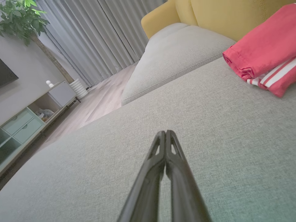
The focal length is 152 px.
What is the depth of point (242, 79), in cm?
25.4
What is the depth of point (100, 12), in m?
2.912
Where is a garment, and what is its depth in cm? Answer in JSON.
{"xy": [287, 46], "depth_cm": 19.5}
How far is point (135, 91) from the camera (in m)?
0.633
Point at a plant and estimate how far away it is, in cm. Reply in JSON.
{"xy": [23, 18], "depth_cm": 226.7}
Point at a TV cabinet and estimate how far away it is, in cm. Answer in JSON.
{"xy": [13, 126], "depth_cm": 169.5}
